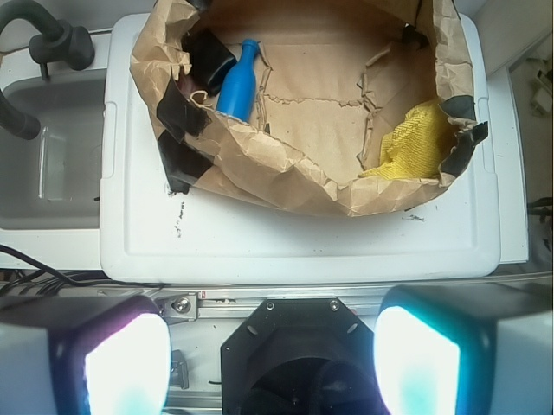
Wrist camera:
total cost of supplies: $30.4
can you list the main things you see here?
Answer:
there's a brown paper bag with a blue bottle, a dark object and a yellow cloth-like item in it, plus a white board or lid, a grey sink, a faucet and some black cables.
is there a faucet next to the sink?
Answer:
yes, there is
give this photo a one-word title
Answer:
countertop
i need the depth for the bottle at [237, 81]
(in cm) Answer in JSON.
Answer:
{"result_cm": 27.4}
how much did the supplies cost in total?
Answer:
$30.4
